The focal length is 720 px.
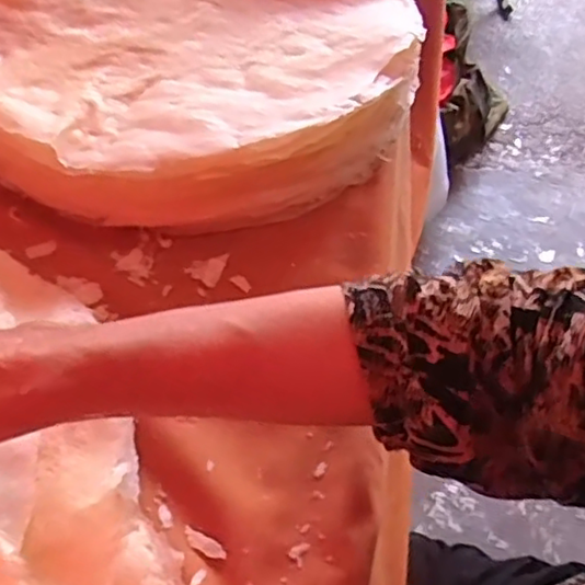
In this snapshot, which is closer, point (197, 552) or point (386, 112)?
point (197, 552)

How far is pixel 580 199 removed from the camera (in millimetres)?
1767

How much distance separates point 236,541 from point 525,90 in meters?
2.019

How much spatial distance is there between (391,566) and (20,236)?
33.5 cm

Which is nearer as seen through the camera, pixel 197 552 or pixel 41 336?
pixel 41 336

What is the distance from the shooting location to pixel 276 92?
1.672 feet

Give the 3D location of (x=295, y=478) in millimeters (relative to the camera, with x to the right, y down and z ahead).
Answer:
(2, 100, 401)

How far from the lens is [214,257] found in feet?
1.595

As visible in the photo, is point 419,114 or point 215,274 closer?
point 215,274

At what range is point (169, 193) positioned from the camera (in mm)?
474

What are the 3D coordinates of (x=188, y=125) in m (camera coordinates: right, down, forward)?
(-0.069, -0.113, 0.482)

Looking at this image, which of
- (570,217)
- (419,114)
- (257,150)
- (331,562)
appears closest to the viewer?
(331,562)

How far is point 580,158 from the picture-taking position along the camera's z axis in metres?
1.874

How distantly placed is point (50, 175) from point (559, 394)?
350 mm

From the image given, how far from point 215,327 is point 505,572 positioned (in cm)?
41.5

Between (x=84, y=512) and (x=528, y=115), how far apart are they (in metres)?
1.887

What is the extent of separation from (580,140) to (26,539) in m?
1.903

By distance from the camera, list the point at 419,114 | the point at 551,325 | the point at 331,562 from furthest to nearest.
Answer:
the point at 419,114 → the point at 331,562 → the point at 551,325

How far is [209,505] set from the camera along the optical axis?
0.383 metres

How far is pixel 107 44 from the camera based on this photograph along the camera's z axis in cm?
55.9

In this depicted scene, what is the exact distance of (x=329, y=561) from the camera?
369 mm

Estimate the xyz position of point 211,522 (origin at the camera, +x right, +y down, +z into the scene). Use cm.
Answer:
(-4.0, 11.5, 37.9)

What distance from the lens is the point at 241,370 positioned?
310 mm
